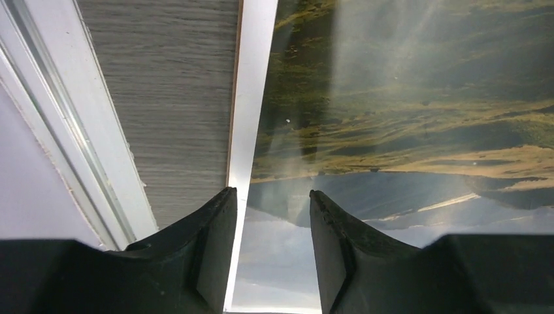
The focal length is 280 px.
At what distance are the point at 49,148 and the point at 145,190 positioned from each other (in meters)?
0.095

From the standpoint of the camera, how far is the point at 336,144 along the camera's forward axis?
0.488ft

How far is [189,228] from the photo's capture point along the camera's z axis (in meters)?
0.090

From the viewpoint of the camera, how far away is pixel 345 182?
168mm

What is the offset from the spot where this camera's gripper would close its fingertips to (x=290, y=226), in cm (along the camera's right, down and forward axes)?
(1.2, 3.0, 4.8)

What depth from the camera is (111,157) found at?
0.174 meters

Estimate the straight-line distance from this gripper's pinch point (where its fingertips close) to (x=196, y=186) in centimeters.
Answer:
5.1

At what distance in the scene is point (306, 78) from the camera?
12.3cm

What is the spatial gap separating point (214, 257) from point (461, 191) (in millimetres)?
159

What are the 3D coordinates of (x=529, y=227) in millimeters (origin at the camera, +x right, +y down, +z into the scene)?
(185, 50, 204)

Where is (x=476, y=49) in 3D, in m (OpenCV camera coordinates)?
(0.083, -0.045, 0.116)

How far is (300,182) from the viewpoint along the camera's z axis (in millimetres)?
168

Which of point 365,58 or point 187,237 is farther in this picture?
point 365,58

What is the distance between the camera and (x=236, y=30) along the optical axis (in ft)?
0.364

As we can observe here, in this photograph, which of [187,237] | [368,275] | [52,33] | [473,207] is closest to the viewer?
[368,275]

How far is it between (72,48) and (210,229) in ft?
0.320

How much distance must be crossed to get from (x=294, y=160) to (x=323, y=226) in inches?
2.23

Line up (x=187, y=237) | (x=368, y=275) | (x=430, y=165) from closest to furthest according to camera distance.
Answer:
1. (x=368, y=275)
2. (x=187, y=237)
3. (x=430, y=165)

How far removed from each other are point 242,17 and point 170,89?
4.7cm

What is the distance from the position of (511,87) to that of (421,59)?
4.8 centimetres

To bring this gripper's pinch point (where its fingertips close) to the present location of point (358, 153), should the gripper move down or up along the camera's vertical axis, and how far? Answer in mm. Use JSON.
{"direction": "up", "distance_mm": 21}

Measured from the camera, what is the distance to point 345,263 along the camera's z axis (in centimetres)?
7.2

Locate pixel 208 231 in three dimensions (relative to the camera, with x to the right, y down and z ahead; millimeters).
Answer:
(-21, 23, 89)

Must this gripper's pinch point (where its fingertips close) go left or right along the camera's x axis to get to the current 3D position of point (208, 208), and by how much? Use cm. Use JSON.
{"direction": "left", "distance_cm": 2.5}

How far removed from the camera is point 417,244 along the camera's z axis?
0.707ft

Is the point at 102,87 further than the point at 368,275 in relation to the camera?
Yes

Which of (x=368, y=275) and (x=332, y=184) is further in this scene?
(x=332, y=184)
